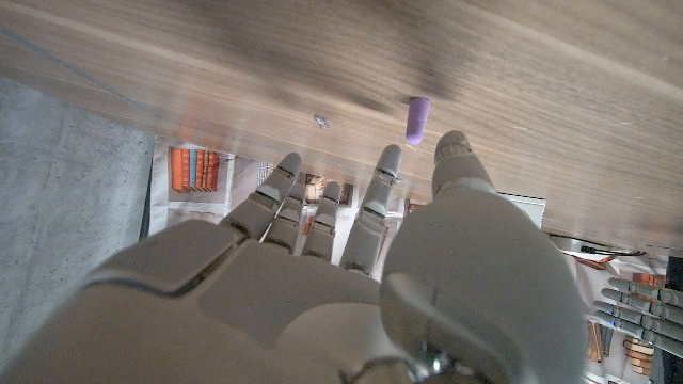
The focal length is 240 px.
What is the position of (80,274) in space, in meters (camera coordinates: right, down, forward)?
(-0.633, 0.164, 0.566)

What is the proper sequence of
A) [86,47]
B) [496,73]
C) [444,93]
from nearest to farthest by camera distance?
[496,73] < [444,93] < [86,47]

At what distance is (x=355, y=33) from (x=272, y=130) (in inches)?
8.93

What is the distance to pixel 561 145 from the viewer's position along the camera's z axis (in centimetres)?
16.7

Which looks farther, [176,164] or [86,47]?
[176,164]

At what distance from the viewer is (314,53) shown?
132 millimetres

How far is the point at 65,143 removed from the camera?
0.47 metres

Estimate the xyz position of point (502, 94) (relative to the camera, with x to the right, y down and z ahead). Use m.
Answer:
(0.084, -0.052, 0.127)

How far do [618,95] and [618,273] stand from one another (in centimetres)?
101.7

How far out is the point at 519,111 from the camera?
13.9 centimetres

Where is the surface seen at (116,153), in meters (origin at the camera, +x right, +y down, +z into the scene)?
(-0.576, -0.110, 0.597)

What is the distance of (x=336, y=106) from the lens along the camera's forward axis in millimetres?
189

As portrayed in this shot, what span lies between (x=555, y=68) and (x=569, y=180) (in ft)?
0.63

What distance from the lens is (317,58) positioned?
0.442 feet

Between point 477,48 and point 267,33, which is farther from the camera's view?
point 267,33

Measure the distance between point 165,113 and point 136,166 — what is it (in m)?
0.44

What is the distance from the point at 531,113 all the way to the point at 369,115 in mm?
106

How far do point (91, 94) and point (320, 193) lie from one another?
0.48 meters

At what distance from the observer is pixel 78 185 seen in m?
0.52

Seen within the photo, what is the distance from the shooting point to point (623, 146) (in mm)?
150

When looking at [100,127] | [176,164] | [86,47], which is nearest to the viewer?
[86,47]

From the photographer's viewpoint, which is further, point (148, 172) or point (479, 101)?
point (148, 172)

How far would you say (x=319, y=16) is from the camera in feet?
0.34
